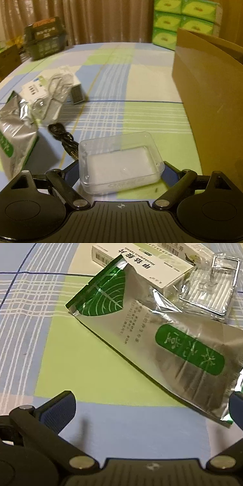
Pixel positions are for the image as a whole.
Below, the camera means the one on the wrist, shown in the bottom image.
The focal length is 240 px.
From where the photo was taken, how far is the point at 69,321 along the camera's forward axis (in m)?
0.243

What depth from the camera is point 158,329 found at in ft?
0.613

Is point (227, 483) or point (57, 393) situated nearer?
point (227, 483)

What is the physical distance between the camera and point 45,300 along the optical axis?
0.849 feet

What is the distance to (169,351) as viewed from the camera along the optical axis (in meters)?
0.187

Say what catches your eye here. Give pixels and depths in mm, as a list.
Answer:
- foil pouch (173, 339): 184 mm

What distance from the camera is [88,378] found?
0.209 meters

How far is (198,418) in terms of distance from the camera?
0.629 feet

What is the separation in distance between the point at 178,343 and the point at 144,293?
0.176 feet

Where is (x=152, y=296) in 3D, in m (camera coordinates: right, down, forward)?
(0.026, -0.057, 0.196)

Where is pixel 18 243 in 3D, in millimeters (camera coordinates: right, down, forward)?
(-168, -181, 320)

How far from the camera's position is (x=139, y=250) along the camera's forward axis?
0.282 meters

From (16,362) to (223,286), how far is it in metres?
0.228

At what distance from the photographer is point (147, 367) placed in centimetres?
20.2

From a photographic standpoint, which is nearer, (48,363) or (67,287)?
(48,363)

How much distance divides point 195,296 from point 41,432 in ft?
0.740

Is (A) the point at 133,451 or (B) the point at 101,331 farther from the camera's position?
(B) the point at 101,331

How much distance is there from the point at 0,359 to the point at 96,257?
0.177 metres
